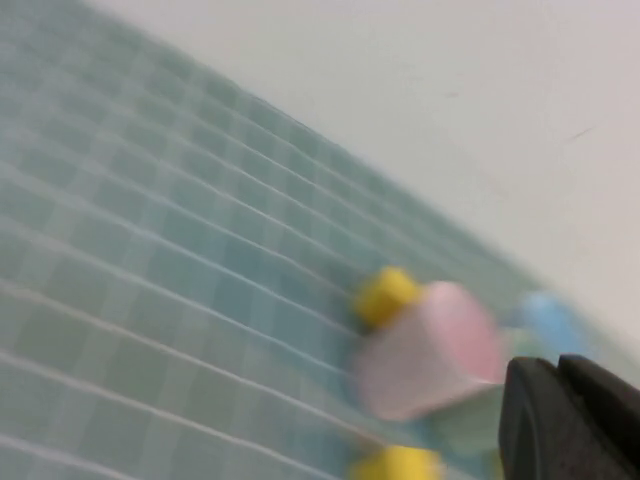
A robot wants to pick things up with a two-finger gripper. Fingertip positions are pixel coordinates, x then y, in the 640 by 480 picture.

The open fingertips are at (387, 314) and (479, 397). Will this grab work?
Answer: Yes

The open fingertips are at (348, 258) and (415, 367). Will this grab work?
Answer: No

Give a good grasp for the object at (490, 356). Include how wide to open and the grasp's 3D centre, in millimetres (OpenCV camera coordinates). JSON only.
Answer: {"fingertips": [[393, 304], [473, 411]], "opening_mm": 90, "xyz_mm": [76, 77, 428]}

